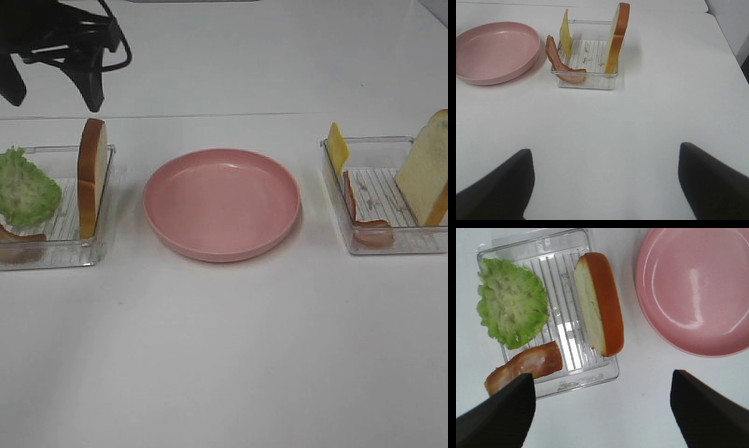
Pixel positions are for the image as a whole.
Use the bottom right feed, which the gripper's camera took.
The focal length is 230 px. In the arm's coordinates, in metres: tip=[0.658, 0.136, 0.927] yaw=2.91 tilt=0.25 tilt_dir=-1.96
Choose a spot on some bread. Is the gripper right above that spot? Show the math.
Bread: at (598, 303)
Spot straight below the gripper: (595, 346)
Gap right in the picture ≈ 0.001 m
Gap up in the picture ≈ 0.044 m
Picture right, in the arm's axes = (cos(yaw), sin(yaw)) = (cos(2.91), sin(2.91)) = (-0.973, 0.230)
Picture up, in the arm's axes = (-sin(yaw), cos(yaw)) = (-0.230, -0.973)
Move = gap right * picture right + gap up * picture up = 0.001 * (-0.973, 0.230) + 0.044 * (-0.230, -0.973) = (-0.011, -0.043) m
Target = tip + move = (0.658, 0.136) + (-0.011, -0.043) = (0.647, 0.093) m
Length of the move = sqrt((-0.011)^2 + (-0.043)^2) = 0.044 m
Lined up (within 0.02 m)? 0.044 >= 0.02, so no
